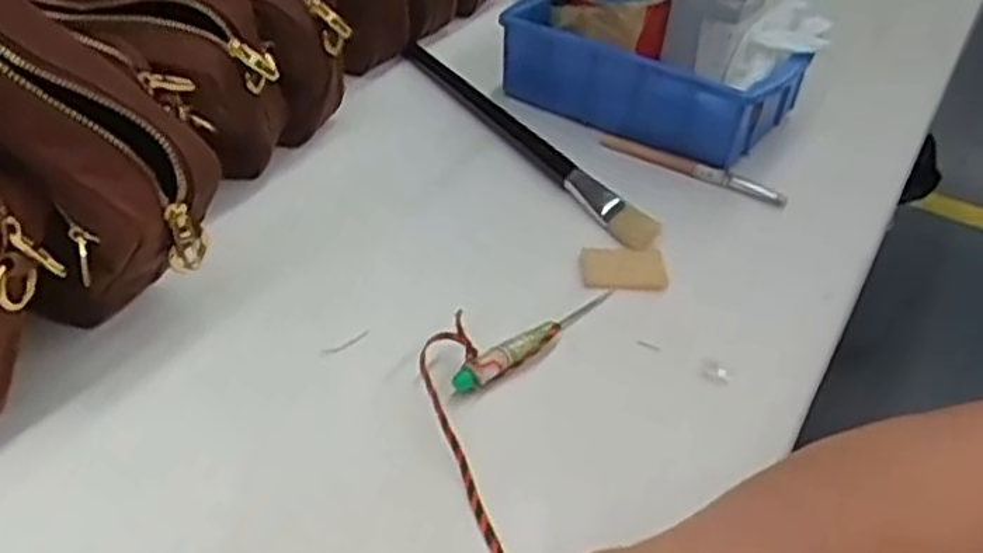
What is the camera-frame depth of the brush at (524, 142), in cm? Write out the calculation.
Opposite edges: (403, 55), (654, 242)
Actual span parallel to the image plane ≈ 21.3 cm
Apparent span = sqrt((654 - 403)^2 + (242 - 55)^2) = 313 px
Focal length ≈ 900 px
Depth = focal length * actual span / apparent span = 900 * 21.3 / 313 = 61.2 cm
